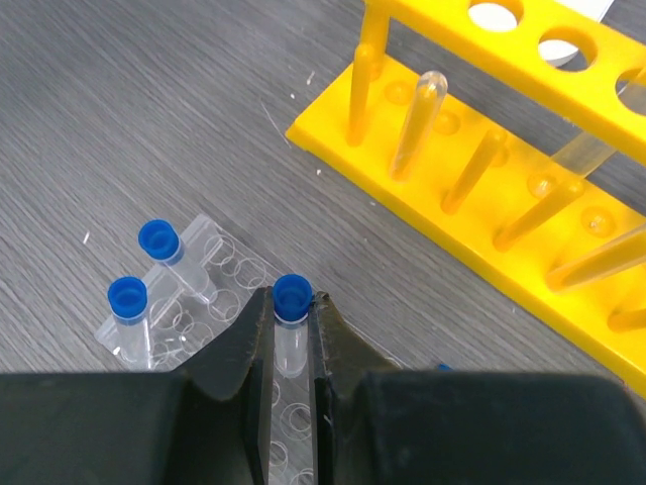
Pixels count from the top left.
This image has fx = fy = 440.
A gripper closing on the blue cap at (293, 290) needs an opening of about 1.2 centimeters.
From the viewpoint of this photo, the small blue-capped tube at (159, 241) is 15.5 centimeters away.
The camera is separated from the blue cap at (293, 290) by 13.6 centimeters.
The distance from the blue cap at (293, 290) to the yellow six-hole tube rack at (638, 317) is 15.9 centimeters.
